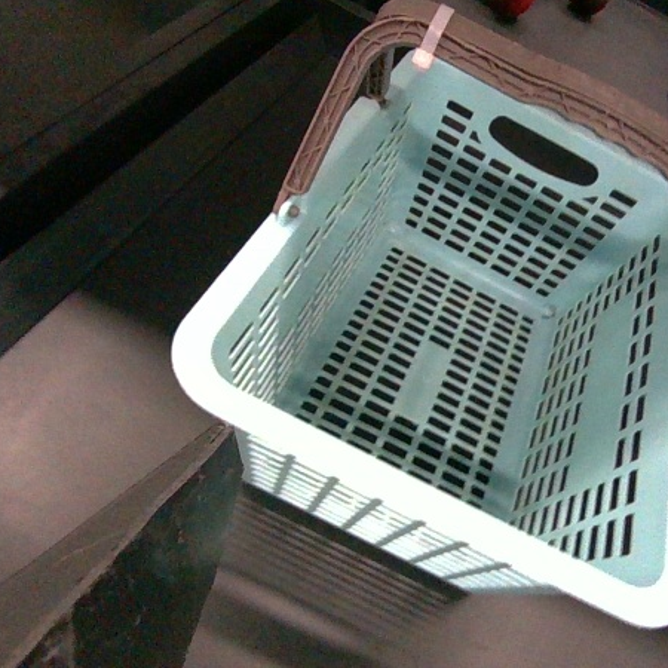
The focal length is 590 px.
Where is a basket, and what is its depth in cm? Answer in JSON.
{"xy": [215, 358], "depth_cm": 29.1}
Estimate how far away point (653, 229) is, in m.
0.524
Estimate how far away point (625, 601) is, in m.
0.278
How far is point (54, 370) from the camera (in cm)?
43.2
